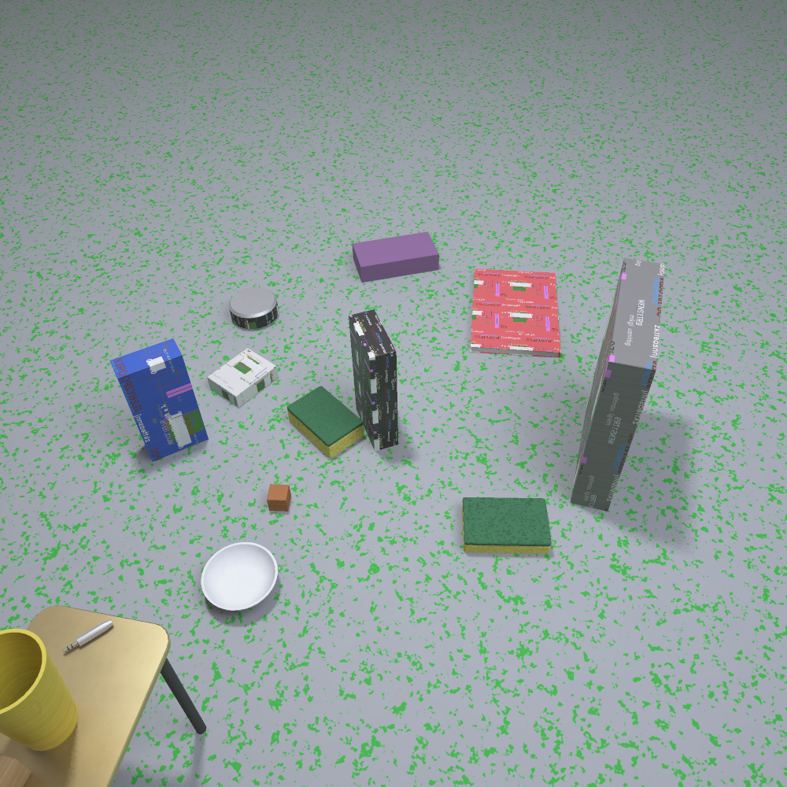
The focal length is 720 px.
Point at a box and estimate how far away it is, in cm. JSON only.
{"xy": [375, 378], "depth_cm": 97.0}
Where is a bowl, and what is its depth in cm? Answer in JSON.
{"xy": [239, 576], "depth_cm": 93.4}
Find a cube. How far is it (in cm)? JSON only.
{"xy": [278, 497], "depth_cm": 99.1}
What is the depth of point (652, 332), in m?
0.841
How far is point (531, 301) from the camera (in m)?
1.296
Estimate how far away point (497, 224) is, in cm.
148.9
